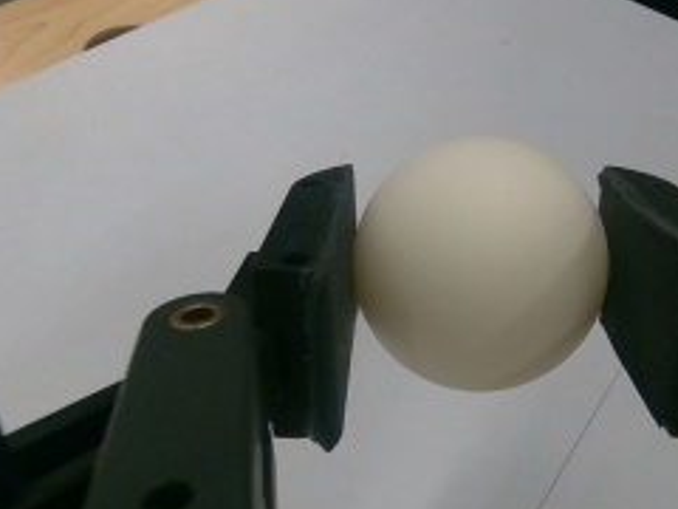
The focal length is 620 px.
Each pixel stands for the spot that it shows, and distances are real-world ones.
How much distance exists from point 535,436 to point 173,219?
16.6 cm

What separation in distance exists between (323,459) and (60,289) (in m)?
0.117

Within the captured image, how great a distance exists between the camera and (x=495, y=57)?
34.9cm

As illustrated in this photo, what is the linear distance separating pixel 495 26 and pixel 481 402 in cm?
25.7

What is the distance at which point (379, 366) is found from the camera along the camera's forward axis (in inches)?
8.61

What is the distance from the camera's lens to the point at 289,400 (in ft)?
0.285

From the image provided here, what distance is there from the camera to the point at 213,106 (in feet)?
1.028

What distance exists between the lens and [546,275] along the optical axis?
0.095m

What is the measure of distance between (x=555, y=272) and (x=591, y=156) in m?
0.227

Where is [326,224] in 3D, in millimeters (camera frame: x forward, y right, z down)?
(92, -2, -4)

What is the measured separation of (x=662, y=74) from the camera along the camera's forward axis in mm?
344

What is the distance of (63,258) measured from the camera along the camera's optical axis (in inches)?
9.85

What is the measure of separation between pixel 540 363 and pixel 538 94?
0.265 meters

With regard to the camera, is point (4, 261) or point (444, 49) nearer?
point (4, 261)

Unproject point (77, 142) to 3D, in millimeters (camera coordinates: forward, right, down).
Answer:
(294, -114, -49)

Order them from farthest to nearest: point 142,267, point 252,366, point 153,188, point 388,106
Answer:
point 388,106 > point 153,188 > point 142,267 > point 252,366

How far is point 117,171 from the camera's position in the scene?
0.925ft

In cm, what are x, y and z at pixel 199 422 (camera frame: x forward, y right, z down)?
(6.2, -1.3, 1.7)

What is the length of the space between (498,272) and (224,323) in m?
0.042

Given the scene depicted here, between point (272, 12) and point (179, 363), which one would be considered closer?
point (179, 363)

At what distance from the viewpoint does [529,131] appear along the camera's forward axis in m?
0.307

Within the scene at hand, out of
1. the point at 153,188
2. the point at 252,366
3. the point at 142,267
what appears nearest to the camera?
the point at 252,366

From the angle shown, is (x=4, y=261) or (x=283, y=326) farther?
(x=4, y=261)
